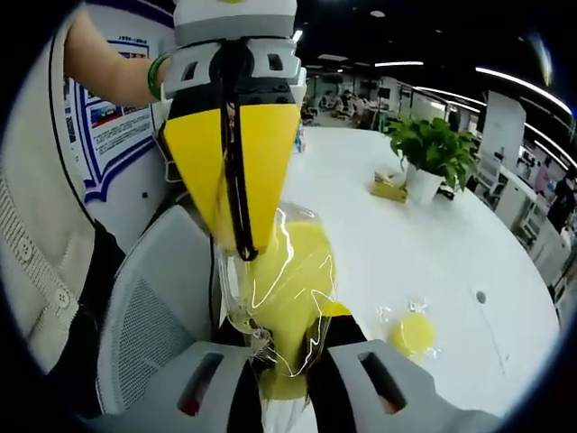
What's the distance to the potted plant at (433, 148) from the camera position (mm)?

Approximately 433 mm.

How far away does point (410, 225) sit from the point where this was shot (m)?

Approximately 0.495 m.

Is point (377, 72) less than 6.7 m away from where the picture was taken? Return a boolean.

True

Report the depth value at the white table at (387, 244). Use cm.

Approximately 43.8 cm.

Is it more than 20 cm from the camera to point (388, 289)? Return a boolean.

True

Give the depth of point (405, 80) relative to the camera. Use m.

Approximately 3.725 m.

